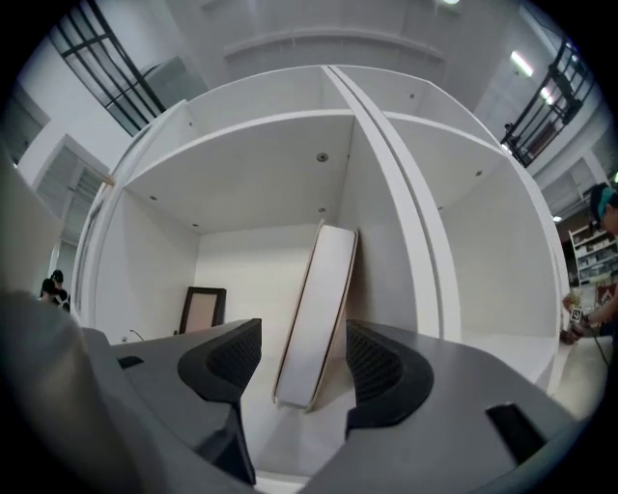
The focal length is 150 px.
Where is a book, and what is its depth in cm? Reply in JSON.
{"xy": [315, 319], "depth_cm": 13.7}
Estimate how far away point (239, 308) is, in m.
0.294
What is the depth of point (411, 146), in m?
0.141
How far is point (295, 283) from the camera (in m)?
0.302
